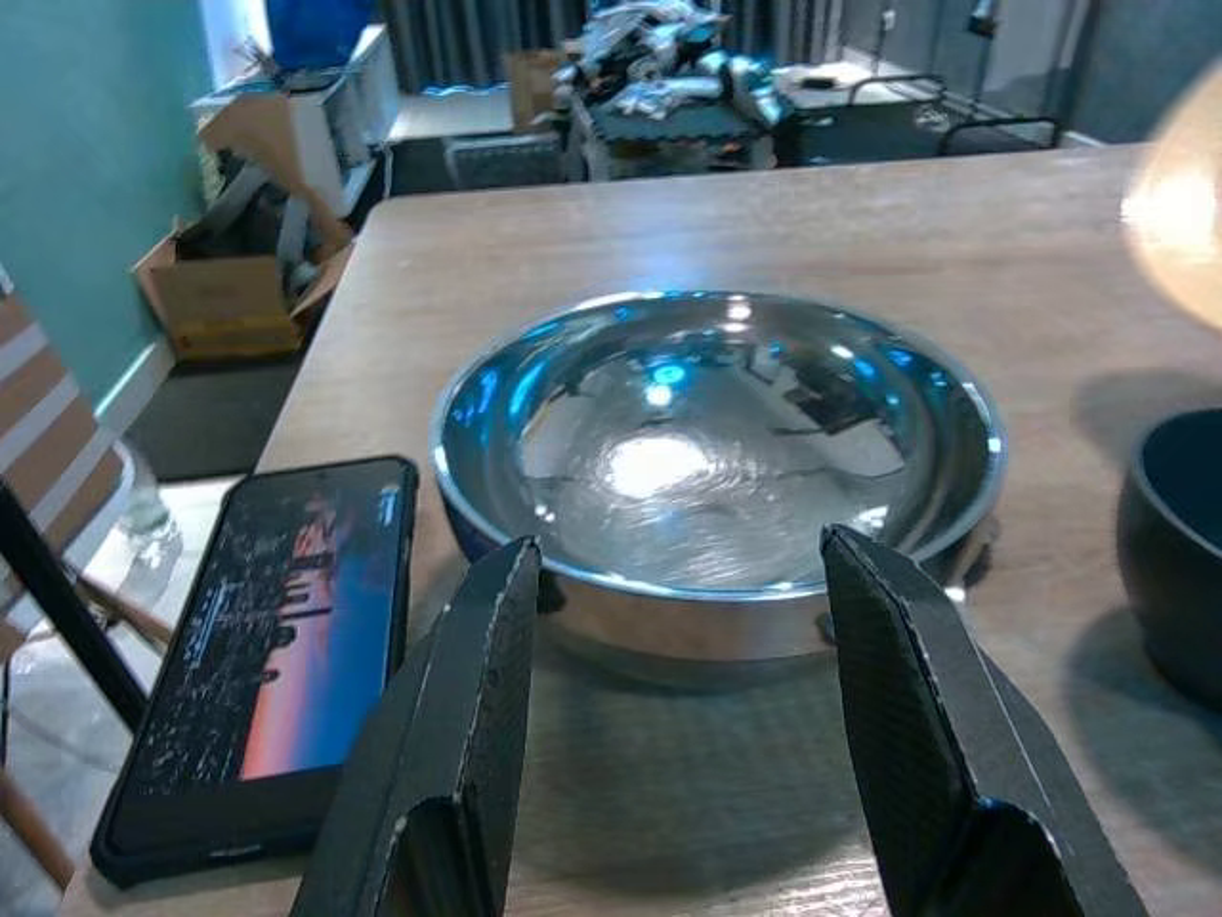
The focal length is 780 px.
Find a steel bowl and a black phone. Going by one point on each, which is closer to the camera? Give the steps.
Steel bowl: at (716, 447), depth: about 29.7 cm
Black phone: at (266, 642), depth: about 25.6 cm
Depths: 25.6 < 29.7
Closer: black phone
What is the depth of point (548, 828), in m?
0.215
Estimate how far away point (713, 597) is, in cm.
18.6
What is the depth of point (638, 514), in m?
0.277
